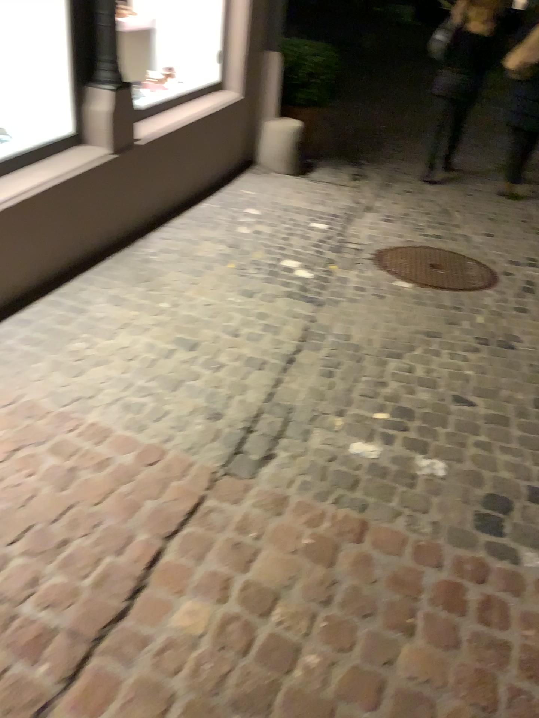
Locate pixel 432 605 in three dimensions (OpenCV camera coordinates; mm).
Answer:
(403, 627, 1456)

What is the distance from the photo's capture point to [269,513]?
1.70 m

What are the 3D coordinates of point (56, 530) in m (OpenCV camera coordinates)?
(-0.55, 0.46, 1.54)

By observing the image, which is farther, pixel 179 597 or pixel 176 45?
pixel 176 45

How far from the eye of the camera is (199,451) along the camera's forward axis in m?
1.89

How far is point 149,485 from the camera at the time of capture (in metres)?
1.73

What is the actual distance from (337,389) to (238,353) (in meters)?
0.45

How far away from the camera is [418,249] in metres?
3.86

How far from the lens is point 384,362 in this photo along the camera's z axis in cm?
251

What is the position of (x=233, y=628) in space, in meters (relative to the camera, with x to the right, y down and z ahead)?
(-0.08, 0.64, 1.36)

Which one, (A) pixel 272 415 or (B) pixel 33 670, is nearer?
(B) pixel 33 670

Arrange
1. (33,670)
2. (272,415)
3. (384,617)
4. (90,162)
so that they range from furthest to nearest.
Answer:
(90,162)
(272,415)
(384,617)
(33,670)

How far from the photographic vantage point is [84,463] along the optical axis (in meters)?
1.76

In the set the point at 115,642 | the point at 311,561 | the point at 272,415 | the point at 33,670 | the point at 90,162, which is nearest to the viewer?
the point at 33,670

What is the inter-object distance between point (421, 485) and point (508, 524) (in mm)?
269

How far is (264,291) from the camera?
303 cm

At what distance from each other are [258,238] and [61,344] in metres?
1.71

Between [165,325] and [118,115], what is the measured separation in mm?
1237

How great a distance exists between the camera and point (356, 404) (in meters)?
2.22

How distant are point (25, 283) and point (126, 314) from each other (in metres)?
0.45

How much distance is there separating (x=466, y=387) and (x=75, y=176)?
1.97m

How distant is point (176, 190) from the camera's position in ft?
12.9

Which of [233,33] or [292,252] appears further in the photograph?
[233,33]
